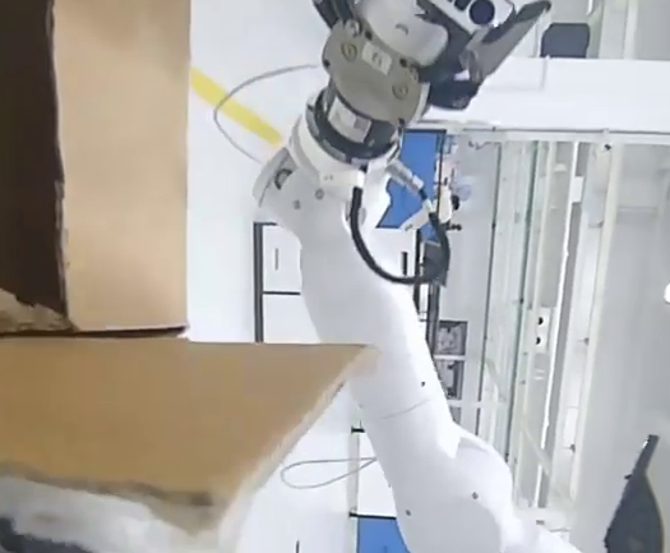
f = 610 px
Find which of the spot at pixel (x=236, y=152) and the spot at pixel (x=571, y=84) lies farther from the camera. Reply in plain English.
Depth comparison of the spot at pixel (x=236, y=152) and the spot at pixel (x=571, y=84): the farther is the spot at pixel (x=571, y=84).
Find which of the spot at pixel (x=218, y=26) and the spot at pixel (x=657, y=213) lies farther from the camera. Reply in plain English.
Depth comparison of the spot at pixel (x=218, y=26) and the spot at pixel (x=657, y=213): the farther is the spot at pixel (x=657, y=213).
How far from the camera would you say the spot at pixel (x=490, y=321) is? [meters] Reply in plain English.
The depth at the spot at pixel (x=490, y=321) is 6.73 metres.
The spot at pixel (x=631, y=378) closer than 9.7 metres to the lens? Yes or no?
yes
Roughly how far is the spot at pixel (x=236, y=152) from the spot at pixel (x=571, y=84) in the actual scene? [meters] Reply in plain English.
A straight line from the spot at pixel (x=236, y=152) to the spot at pixel (x=571, y=84) would be 3.19 metres long.
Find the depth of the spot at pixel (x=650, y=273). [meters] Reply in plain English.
From the viewpoint of this photo, the spot at pixel (x=650, y=273) is 5.99 metres away.
